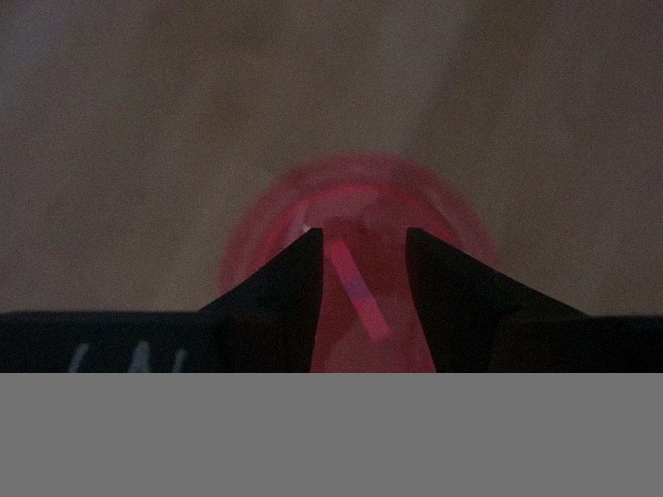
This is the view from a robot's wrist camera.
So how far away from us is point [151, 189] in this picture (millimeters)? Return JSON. {"result_mm": 206}
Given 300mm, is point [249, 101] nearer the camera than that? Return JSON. {"result": true}
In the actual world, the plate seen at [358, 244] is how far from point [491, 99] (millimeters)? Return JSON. {"result_mm": 124}
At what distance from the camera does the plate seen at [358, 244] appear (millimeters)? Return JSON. {"result_mm": 200}
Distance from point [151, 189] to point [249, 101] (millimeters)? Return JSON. {"result_mm": 81}
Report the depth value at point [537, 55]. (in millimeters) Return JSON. {"result_mm": 216}
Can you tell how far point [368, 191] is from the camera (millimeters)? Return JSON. {"result_mm": 204}
